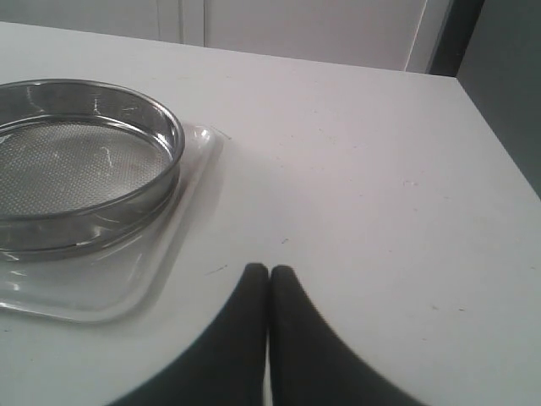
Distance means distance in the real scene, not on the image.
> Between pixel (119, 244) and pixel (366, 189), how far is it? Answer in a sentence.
They're about 238 millimetres apart.
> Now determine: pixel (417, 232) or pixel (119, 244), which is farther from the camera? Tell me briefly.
Pixel (417, 232), by depth.
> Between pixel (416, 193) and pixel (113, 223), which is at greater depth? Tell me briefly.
Farther: pixel (416, 193)
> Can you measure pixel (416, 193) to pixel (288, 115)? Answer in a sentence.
It's about 192 millimetres.
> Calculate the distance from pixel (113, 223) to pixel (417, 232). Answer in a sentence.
That's roughly 256 millimetres.
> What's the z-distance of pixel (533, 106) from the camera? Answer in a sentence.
Pixel (533, 106) sits about 493 millimetres away.
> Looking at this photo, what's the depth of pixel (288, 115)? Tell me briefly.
Estimated at 531 millimetres.
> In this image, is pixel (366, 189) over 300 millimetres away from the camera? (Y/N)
Y
